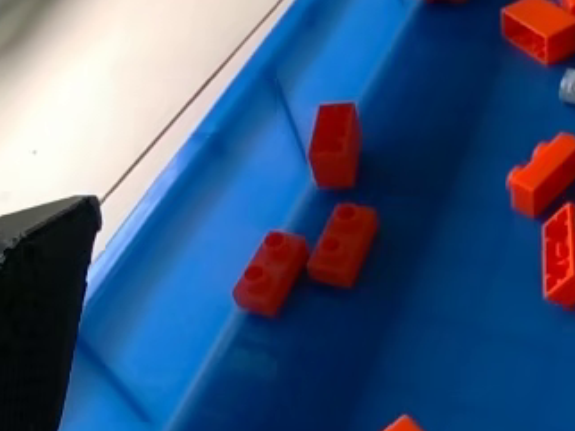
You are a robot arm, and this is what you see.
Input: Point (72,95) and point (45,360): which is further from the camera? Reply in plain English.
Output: Between point (72,95) and point (45,360), the one lying at greater depth is point (72,95).
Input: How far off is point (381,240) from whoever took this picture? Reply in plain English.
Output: Measured from the camera, point (381,240) is 24.9 cm away.
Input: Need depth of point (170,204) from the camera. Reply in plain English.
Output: The distance between the camera and point (170,204) comes out to 21.0 cm.
